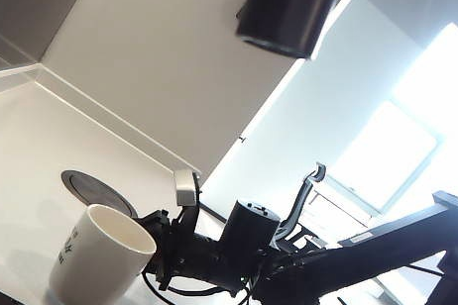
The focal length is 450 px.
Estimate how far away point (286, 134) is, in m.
3.702
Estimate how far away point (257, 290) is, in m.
0.566
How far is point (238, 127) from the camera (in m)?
1.376
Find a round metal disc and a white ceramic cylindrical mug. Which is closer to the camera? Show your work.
Round metal disc: at (89, 189), depth ~ 84.8 cm
White ceramic cylindrical mug: at (107, 251), depth ~ 45.1 cm
Compare the depths: 45.1 < 84.8
Closer: white ceramic cylindrical mug
